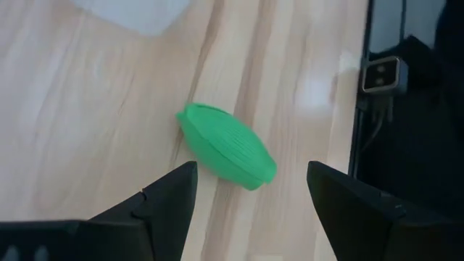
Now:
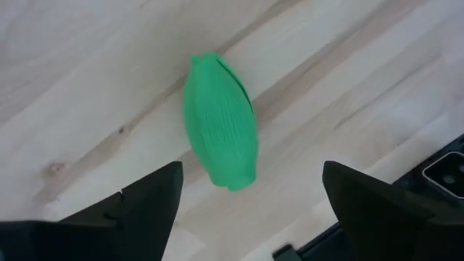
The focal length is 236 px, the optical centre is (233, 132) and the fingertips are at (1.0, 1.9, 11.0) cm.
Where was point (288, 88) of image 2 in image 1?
[247, 94]
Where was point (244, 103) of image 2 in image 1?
[232, 119]
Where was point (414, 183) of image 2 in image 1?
[367, 100]
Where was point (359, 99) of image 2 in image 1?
[291, 76]
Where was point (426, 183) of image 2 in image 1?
[371, 94]
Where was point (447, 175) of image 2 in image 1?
[376, 79]
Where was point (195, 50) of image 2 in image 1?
[174, 109]
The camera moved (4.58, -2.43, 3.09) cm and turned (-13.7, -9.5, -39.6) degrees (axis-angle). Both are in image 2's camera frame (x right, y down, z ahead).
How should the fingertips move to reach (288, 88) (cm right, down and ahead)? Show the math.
In image 1: (247, 94)
Lens distortion: small
Without the rotation = (247, 94) rotated by (13.7, 9.5, 39.6) degrees = (329, 69)
Parallax in x = 329 - 288 = 41 px
Pixels from centre = 329 - 233 = 96 px
Depth = (focal length * move right - pixels from centre * move ahead) / parallax = (236 * 4.58 - 96 * 3.09) / 41 = (1080.88 - 296.64) / 41 = 784.24 / 41 = 19.1 cm
Right of the camera = (x - centre x) * depth / focal length = (288 - 233) * 19.1 / 236 = 4.5 cm
Down from the camera = (y - centre y) * depth / focal length = (88 - 132) * 19.1 / 236 = -3.6 cm
From the fingertips = (right, down, depth) - fingertips = (4.5, -3.6, 19.1) - (1.0, 1.9, 11.0) = (3.5, -5.5, 8.1) cm
If I closed now, would that point be between the fingertips? no
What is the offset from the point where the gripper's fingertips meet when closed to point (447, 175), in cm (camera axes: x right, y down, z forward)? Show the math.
In image 1: (376, 79)
Lens distortion: small
Without the rotation = (376, 79) rotated by (13.7, 9.5, 39.6) degrees = (461, 149)
Parallax in y = 149 - 175 = -26 px
Pixels from centre = 149 - 132 = 17 px
Depth = (focal length * move down - pixels from centre * move ahead) / parallax = (236 * (-2.43) - 17 * 3.09) / (-26) = (-573.48 - 52.53) / (-26) = -626.01 / (-26) = 24.1 cm
Right of the camera ≈ 22.2 cm
Down from the camera ≈ 4.4 cm
From the fingertips = (right, down, depth) - fingertips = (22.2, 4.4, 24.1) - (1.0, 1.9, 11.0) = (21.2, 2.5, 13.1) cm
If I closed now, would that point be between the fingertips? no
